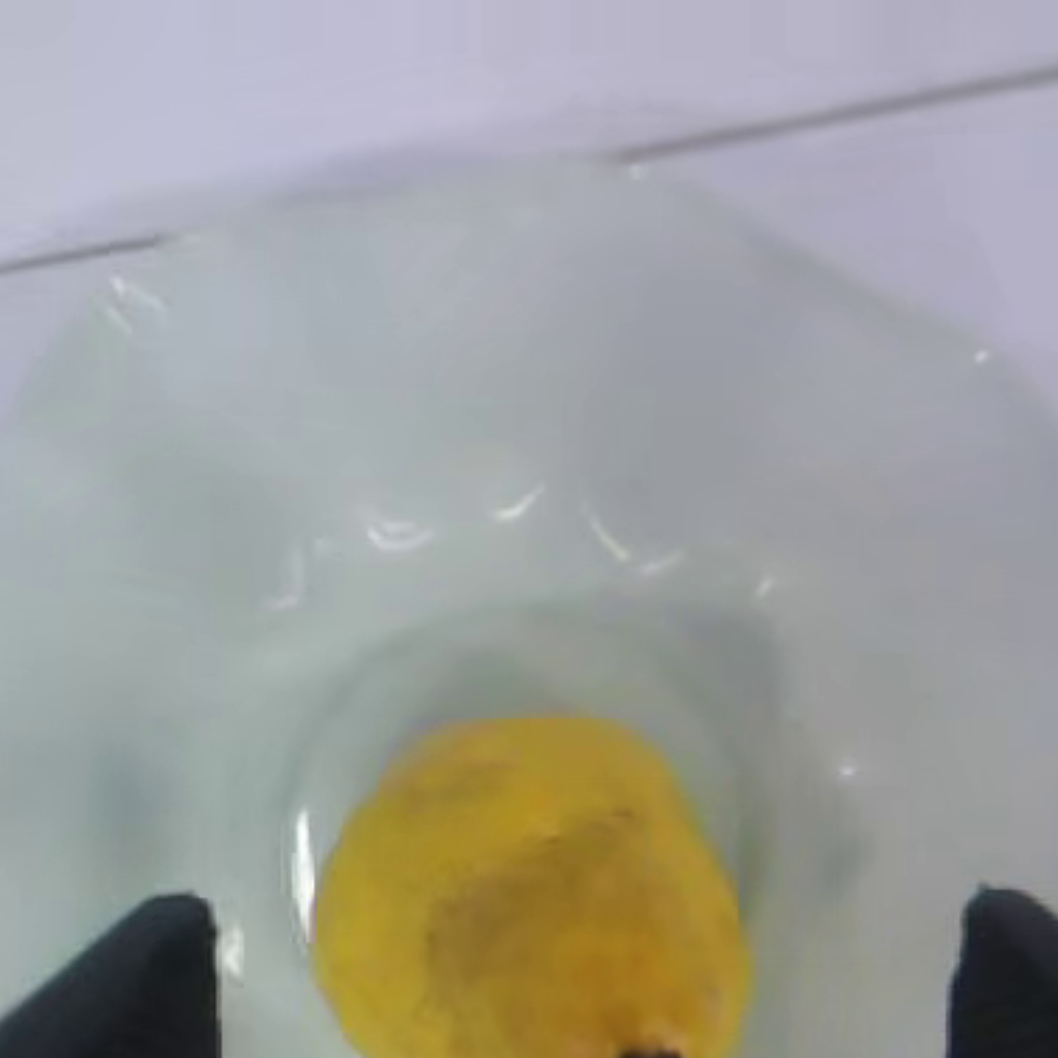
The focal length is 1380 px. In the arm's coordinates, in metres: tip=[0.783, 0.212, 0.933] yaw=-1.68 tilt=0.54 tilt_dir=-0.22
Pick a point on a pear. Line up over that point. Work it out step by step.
Pear: pixel (534, 924)
Where the gripper would land: (540, 943)
Offset right in the image ≈ -0.001 m
Offset up in the image ≈ 0.002 m
Image right, in the arm's axes = (cos(yaw), sin(yaw)) = (cos(-1.68), sin(-1.68)) = (-0.109, -0.994)
Image up, in the arm's axes = (-sin(yaw), cos(yaw)) = (0.994, -0.109)
Move = offset right × image right + offset up × image up = -0.001 × (-0.109, -0.994) + 0.002 × (0.994, -0.109) = (0.002, 0.001) m
New position = tip + move = (0.783, 0.212) + (0.002, 0.001) = (0.785, 0.213) m
Distance to move = √(0.002² + 0.001²) = 0.002 m
Lined up already (within 0.02 m)? 0.002 < 0.02, so yes
